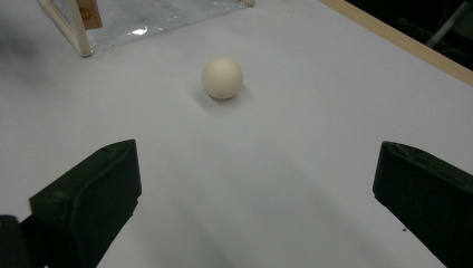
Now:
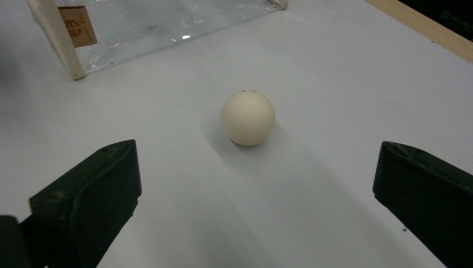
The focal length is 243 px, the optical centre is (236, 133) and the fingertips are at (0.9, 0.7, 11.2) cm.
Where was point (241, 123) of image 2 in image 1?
[217, 79]
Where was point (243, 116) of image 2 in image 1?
[219, 74]
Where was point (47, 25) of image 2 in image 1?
[56, 16]
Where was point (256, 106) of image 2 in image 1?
[228, 67]
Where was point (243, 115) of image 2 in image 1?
[219, 73]
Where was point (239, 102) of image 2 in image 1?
[215, 64]
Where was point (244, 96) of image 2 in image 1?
[219, 60]
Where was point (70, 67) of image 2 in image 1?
[81, 46]
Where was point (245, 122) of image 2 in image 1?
[221, 78]
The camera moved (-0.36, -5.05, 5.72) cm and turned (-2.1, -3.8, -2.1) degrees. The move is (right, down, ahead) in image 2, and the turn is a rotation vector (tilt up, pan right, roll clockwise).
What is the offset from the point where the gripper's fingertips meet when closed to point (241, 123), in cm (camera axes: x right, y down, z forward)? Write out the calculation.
In image 1: (217, 79)
Lens distortion: small
Corrected for the turn = (217, 79) rotated by (2.1, 3.8, 2.1) degrees = (235, 69)
Parallax in y = 69 - 123 = -54 px
Pixels from centre = 69 - 133 = -64 px
Depth = (focal length * move down - pixels from centre * move ahead) / parallax = (243 * (-5.05) - (-64) * 5.72) / (-54) = (-1227.15 - (-366.08)) / (-54) = -861.07 / (-54) = 15.9 cm
Right of the camera = (x - centre x) * depth / focal length = (241 - 236) * 15.9 / 243 = 0.3 cm
Down from the camera = (y - centre y) * depth / focal length = (123 - 133) * 15.9 / 243 = -0.7 cm
Offset = (right, down, depth) - fingertips = (0.3, -0.7, 15.9) - (0.9, 0.7, 11.2) = (-0.6, -1.4, 4.7) cm
Would the fingertips close on that exact spot? no
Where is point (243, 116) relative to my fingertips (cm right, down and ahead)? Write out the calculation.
In image 1: (219, 74)
Lens distortion: small
Corrected for the turn = (219, 74) rotated by (2.1, 3.8, 2.1) degrees = (237, 64)
Parallax in y = 64 - 116 = -52 px
Pixels from centre = 64 - 133 = -69 px
Depth = (focal length * move down - pixels from centre * move ahead) / parallax = (243 * (-5.05) - (-69) * 5.72) / (-52) = (-1227.15 - (-394.68)) / (-52) = -832.47 / (-52) = 16.0 cm
Right of the camera = (x - centre x) * depth / focal length = (243 - 236) * 16.0 / 243 = 0.5 cm
Down from the camera = (y - centre y) * depth / focal length = (116 - 133) * 16.0 / 243 = -1.1 cm
Offset = (right, down, depth) - fingertips = (0.5, -1.1, 16.0) - (0.9, 0.7, 11.2) = (-0.4, -1.8, 4.8) cm
Would the fingertips close on that exact spot? no
